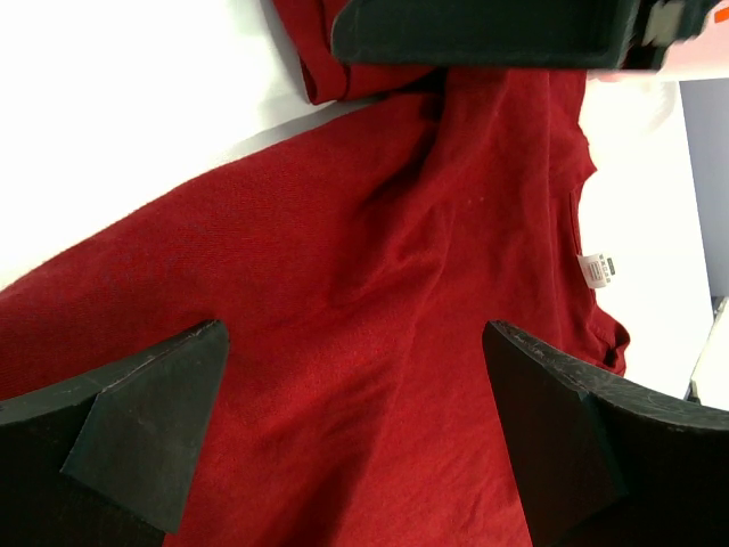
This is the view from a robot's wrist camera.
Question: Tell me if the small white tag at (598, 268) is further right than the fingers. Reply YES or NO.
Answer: YES.

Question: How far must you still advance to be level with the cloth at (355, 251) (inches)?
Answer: To be level with the cloth at (355, 251), the gripper must still advance 1.4in.

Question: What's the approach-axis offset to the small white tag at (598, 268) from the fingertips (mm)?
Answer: Counting only the direction the gripper points, the small white tag at (598, 268) is ahead of the jaw tips by 111mm.

